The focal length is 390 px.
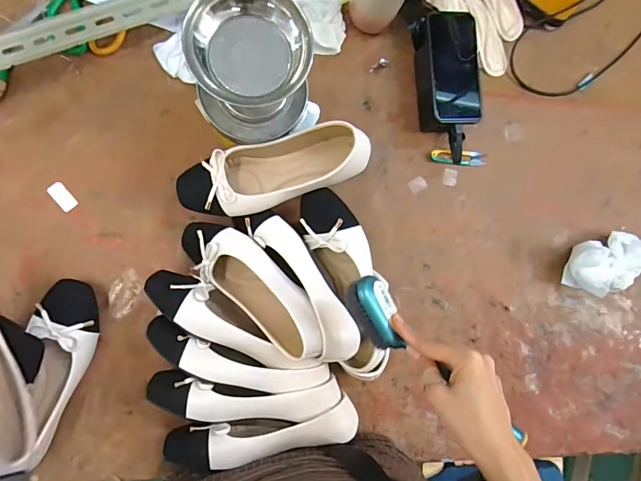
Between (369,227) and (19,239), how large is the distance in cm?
50.6

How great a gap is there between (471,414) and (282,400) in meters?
0.264

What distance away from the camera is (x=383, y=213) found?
0.616m

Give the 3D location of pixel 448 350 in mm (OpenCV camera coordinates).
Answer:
(118, 101, 358)

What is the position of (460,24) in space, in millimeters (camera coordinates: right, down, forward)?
(210, -324, 583)

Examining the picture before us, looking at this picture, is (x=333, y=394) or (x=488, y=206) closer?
(x=333, y=394)

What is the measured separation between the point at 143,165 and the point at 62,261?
176 millimetres

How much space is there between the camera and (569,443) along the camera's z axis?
0.630 meters

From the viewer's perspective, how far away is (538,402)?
2.087 feet

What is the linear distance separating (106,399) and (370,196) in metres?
0.491

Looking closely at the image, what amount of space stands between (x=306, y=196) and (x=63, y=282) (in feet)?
1.175

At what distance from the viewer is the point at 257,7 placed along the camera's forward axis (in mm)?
377

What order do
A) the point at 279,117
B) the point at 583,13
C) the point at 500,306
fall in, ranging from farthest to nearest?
the point at 583,13, the point at 500,306, the point at 279,117

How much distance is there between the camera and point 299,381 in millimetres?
524

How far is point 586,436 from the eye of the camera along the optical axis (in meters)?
0.641

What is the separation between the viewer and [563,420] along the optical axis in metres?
0.638

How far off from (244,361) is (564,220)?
58.4cm

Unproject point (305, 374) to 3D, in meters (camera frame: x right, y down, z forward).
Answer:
(-0.021, 0.182, 0.529)

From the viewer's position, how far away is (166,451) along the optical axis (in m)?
0.505

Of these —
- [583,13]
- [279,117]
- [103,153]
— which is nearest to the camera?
[279,117]

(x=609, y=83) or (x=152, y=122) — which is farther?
(x=609, y=83)

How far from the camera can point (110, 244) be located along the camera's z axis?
0.566 m
